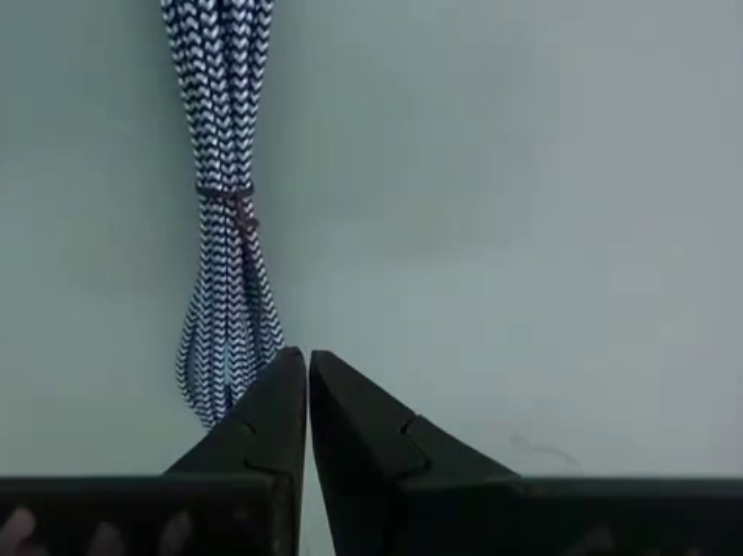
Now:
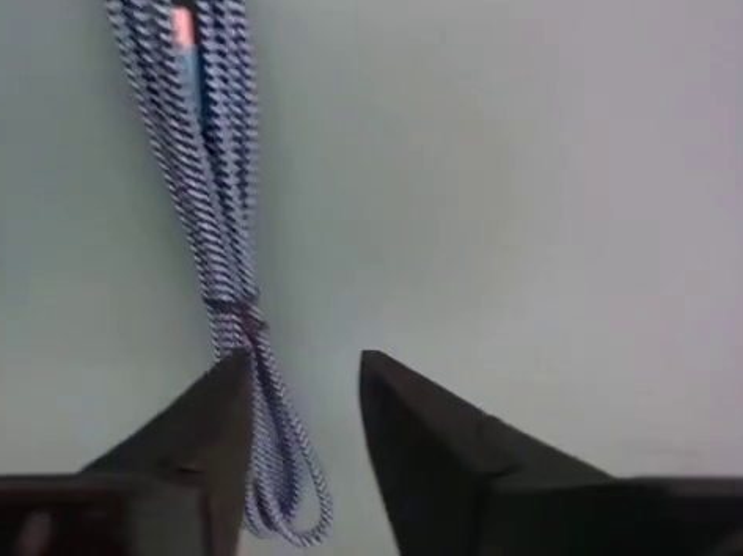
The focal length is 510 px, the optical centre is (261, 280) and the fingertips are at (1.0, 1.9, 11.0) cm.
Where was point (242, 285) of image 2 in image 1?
[238, 175]
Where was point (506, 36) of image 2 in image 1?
out of view
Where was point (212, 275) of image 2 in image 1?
[210, 159]
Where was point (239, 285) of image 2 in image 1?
[235, 175]
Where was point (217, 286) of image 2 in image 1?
[213, 174]
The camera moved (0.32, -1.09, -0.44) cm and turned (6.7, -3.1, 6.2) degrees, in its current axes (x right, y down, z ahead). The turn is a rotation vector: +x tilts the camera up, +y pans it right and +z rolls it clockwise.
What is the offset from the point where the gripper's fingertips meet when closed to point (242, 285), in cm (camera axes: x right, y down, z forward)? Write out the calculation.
Match in image 1: (238, 175)
Lens distortion: small
Corrected for the turn = (238, 175) rotated by (-6.7, 3.1, -6.2) degrees = (258, 238)
Disparity in y = 238 - 285 = -47 px
Pixels from centre = 238 - 280 = -42 px
Depth = (focal length * move down - pixels from centre * move ahead) / disparity = (510 * (-1.09) - (-42) * (-0.44)) / (-47) = (-555.9 - 18.48) / (-47) = -574.38 / (-47) = 12.2 cm
Right of the camera = (x - centre x) * depth / focal length = (242 - 261) * 12.2 / 510 = -0.5 cm
Down from the camera = (y - centre y) * depth / focal length = (285 - 280) * 12.2 / 510 = 0.1 cm
From the fingertips = (right, down, depth) - fingertips = (-0.5, 0.1, 12.2) - (1.0, 1.9, 11.0) = (-1.5, -1.8, 1.2) cm
Would the fingertips close on that exact spot? no
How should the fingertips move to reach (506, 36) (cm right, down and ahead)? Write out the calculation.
Match in image 1: out of view, so can't triangulate
Depth ≈ 11.0 cm
Right of the camera = (x - centre x) * depth / focal length = (506 - 261) * 11.0 / 510 = 5.3 cm
Down from the camera = (y - centre y) * depth / focal length = (36 - 280) * 11.0 / 510 = -5.3 cm
From the fingertips = (right, down, depth) - fingertips = (5.3, -5.3, 11.0) - (1.0, 1.9, 11.0) = (4.3, -7.2, 0.0) cm
Would the fingertips close on that exact spot? no
